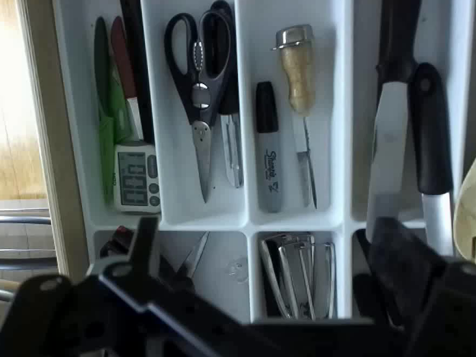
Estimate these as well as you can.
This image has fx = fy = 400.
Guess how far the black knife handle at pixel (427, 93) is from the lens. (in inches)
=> 14.2
